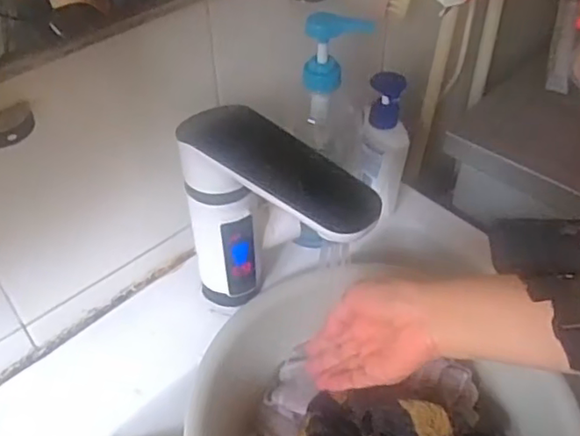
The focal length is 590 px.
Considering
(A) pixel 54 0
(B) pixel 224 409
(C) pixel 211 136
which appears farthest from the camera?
(A) pixel 54 0

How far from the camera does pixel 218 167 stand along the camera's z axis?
460 millimetres

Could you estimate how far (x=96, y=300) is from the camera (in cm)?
61.1

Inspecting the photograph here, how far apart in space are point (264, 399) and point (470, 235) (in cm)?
30.3

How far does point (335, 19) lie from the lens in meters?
0.51

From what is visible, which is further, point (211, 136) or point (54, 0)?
point (54, 0)

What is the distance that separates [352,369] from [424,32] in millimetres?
427

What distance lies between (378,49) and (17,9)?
578mm

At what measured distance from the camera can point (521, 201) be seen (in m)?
0.68

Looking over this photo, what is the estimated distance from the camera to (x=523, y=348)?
0.40 meters

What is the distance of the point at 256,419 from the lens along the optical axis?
0.61 metres

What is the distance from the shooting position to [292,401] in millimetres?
607

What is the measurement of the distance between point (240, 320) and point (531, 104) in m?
0.46

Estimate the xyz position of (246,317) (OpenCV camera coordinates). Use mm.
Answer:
(-46, 100, 603)

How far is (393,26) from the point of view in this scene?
72.1 centimetres

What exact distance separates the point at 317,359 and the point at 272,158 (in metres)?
0.22

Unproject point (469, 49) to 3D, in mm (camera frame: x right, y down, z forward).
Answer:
(240, -228, 800)

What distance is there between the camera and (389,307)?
0.48 meters

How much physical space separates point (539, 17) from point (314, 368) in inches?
26.42

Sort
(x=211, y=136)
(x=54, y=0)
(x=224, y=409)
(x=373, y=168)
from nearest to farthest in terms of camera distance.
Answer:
(x=211, y=136) < (x=224, y=409) < (x=373, y=168) < (x=54, y=0)

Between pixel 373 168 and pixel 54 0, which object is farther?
pixel 54 0

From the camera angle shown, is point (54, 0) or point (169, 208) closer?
point (169, 208)

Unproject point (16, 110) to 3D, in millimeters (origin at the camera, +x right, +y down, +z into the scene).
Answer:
(-201, -79, 421)
